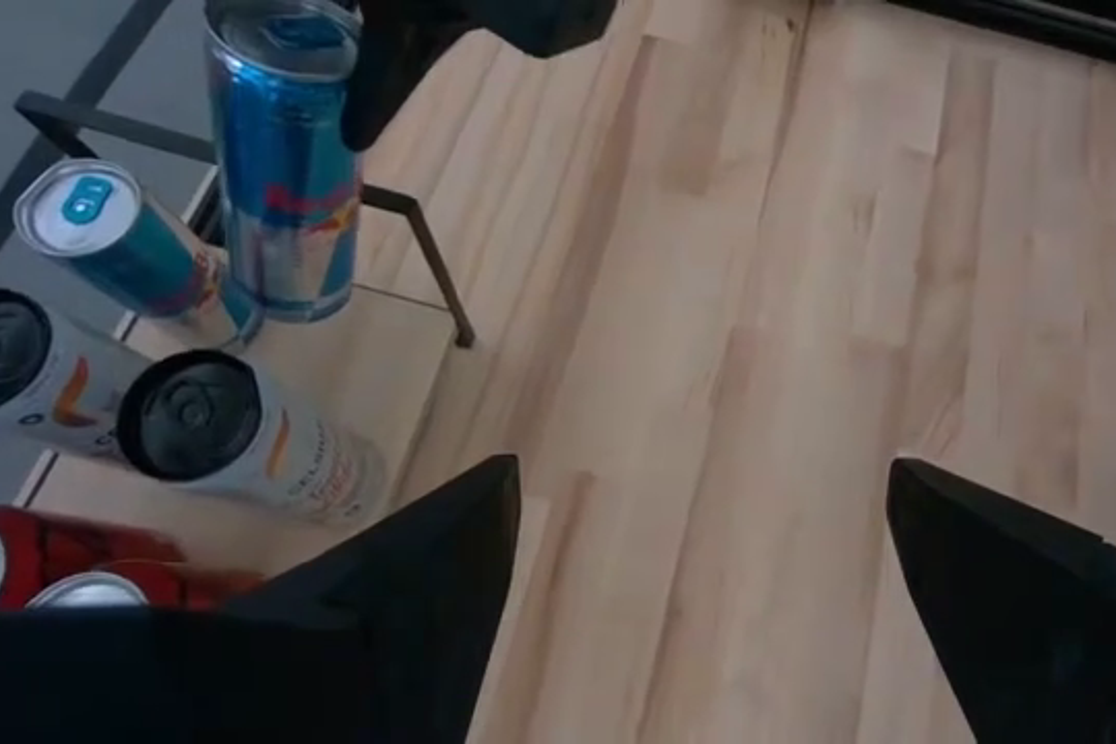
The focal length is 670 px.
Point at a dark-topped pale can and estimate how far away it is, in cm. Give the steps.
Position in the image: (249, 432)
Opposite edges: (240, 499), (270, 379)
Apparent size = √((270 − 240)² + (499 − 379)²) = 124 px
Physical size ≈ 5.3 cm
Depth = focal length × physical size / apparent size = 670 × 5.3 / 124 = 28.6 cm
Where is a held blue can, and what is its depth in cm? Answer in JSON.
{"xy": [286, 174], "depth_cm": 25.0}
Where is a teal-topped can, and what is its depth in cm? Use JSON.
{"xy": [118, 232], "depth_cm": 30.5}
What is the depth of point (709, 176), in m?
0.559
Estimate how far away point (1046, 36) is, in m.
0.642
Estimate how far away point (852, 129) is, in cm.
58.9
